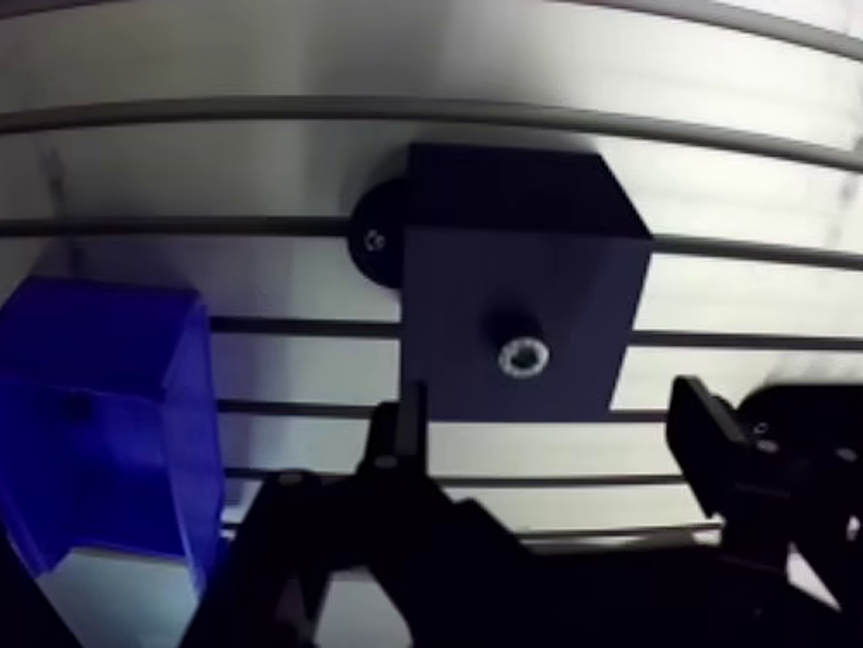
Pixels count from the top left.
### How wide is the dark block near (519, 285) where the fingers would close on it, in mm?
73

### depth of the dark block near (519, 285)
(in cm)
19.6

